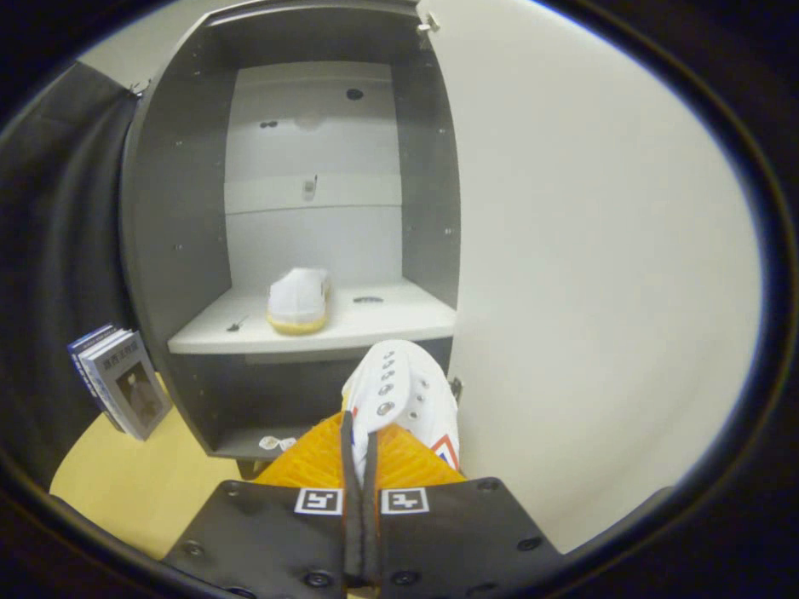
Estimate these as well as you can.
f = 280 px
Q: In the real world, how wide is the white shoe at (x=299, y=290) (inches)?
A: Something like 2.2 inches.
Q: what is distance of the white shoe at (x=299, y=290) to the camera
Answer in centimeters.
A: It's 25.8 centimeters away.
